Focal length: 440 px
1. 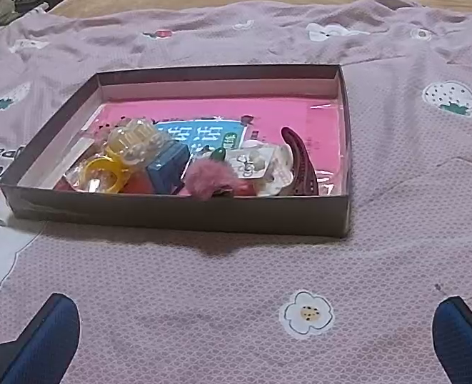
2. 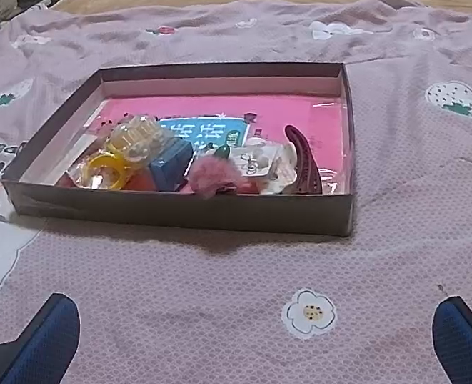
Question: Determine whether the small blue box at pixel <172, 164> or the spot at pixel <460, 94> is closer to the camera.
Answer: the small blue box at pixel <172, 164>

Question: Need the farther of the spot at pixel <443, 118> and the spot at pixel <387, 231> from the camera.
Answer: the spot at pixel <443, 118>

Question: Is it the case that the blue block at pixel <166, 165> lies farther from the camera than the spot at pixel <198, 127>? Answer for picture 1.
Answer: no

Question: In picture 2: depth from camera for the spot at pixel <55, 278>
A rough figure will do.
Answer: 30cm

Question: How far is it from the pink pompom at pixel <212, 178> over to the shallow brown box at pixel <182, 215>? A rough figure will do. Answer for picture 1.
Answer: 4cm

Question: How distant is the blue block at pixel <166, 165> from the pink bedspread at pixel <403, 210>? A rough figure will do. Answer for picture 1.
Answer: 20cm

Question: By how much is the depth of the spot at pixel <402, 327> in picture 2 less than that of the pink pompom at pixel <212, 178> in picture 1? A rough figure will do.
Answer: 7cm

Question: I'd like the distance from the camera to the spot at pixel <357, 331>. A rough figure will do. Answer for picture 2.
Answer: 24cm

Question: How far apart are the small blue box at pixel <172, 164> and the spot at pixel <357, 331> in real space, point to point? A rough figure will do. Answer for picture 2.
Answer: 20cm

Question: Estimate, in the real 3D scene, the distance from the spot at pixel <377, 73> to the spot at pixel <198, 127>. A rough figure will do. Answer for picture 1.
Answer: 23cm

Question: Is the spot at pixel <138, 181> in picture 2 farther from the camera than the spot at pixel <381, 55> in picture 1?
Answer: no

